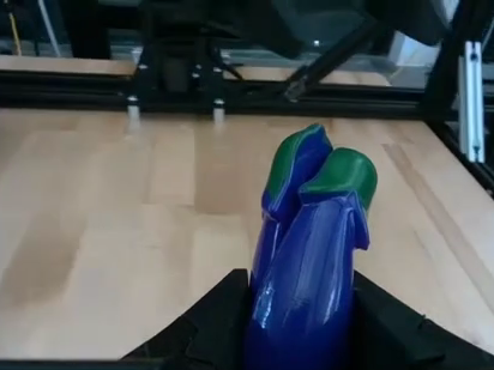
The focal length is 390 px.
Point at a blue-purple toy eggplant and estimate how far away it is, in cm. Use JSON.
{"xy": [295, 341], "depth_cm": 7.6}
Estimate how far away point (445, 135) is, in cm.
52.8
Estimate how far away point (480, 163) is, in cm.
48.3
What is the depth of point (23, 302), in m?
0.276
